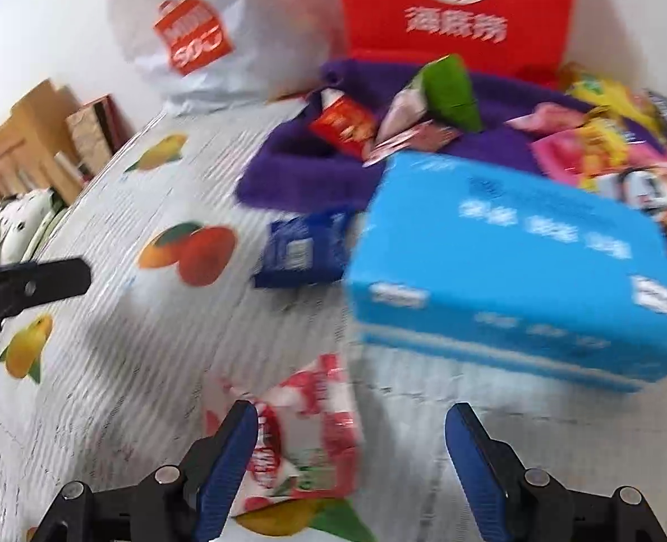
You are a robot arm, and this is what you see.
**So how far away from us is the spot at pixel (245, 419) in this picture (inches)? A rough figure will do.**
Approximately 4 inches

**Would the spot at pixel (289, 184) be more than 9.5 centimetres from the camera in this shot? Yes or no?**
Yes

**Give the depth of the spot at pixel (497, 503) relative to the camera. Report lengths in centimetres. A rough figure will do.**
Approximately 6 centimetres

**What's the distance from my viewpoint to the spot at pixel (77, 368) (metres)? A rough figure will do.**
Approximately 0.18 metres

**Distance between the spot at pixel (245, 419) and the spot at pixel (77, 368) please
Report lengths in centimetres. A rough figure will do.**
Approximately 17 centimetres

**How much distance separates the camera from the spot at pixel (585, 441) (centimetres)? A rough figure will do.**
Approximately 12 centimetres

